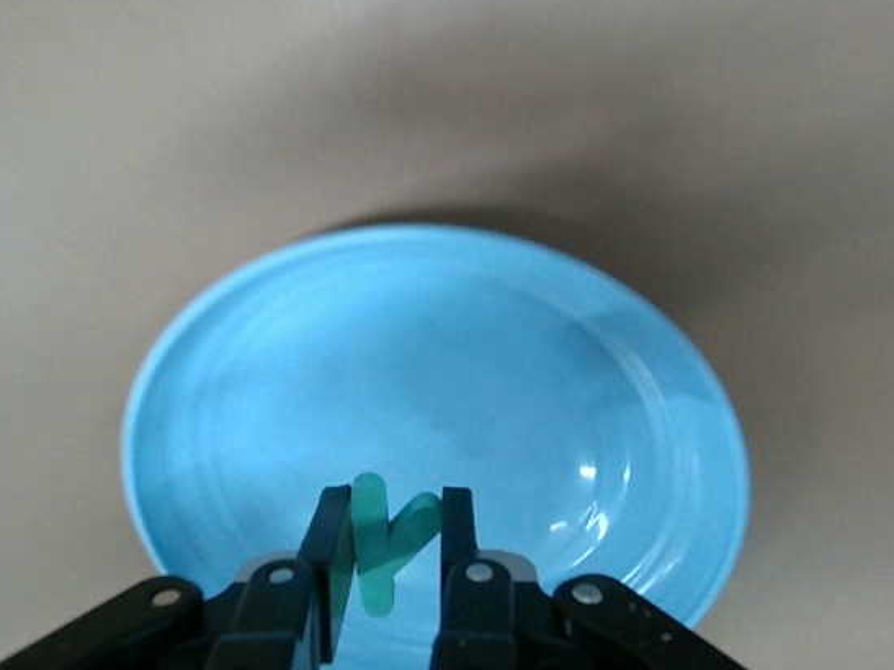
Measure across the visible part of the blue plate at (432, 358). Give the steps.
Actual size ≈ 18.1 cm
Edges: (129, 397), (740, 437)
Apparent size = √((740 - 129)² + (437 - 397)²) = 612 px
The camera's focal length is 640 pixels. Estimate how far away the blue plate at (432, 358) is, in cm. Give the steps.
Distance = focal length × actual size / apparent size = 640 × 18.1 / 612 = 18.9 cm
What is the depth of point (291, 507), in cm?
22.6
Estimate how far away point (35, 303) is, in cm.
21.2
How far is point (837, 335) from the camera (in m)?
0.196
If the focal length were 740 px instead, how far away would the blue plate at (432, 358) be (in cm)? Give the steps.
Distance = focal length × actual size / apparent size = 740 × 18.1 / 612 = 21.9 cm
